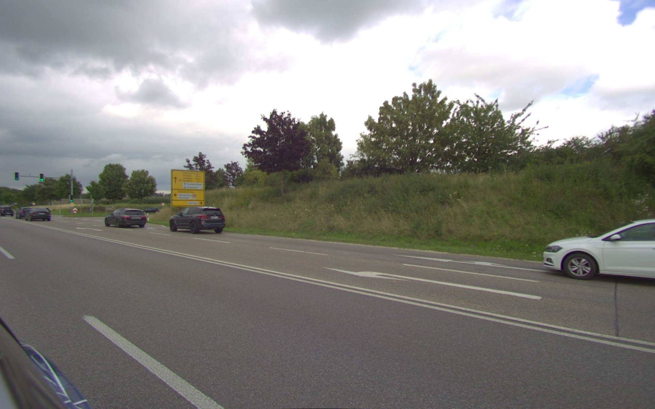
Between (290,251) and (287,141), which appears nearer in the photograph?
(290,251)

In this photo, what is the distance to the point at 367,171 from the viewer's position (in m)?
31.5

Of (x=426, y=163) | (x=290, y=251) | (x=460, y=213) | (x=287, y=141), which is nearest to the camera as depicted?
(x=290, y=251)

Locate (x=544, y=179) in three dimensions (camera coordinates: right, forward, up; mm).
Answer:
(11199, 17142, 1178)

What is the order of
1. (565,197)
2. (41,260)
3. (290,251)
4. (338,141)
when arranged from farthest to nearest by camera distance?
1. (338,141)
2. (565,197)
3. (290,251)
4. (41,260)

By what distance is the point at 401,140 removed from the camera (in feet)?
88.7

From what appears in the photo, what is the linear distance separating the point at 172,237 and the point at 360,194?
12338mm

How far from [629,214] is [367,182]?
49.3ft

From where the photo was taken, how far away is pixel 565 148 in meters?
20.6

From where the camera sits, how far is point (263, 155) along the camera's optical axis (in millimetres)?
31919

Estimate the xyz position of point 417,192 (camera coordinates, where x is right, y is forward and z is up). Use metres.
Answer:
(5.98, 21.38, 0.69)

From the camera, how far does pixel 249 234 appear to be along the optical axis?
886 inches

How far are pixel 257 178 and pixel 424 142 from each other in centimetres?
3008

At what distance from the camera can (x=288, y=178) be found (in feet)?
143

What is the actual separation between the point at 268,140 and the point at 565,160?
69.8 feet

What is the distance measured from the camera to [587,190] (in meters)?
15.3

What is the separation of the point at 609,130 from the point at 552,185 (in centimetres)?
657

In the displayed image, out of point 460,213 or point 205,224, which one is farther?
point 205,224

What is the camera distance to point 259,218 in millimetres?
27757

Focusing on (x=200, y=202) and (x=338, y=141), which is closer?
(x=200, y=202)

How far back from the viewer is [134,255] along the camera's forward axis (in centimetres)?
1103

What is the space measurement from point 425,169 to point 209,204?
1023 inches

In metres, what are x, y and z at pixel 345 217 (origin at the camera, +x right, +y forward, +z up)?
(1.41, 21.31, -0.89)
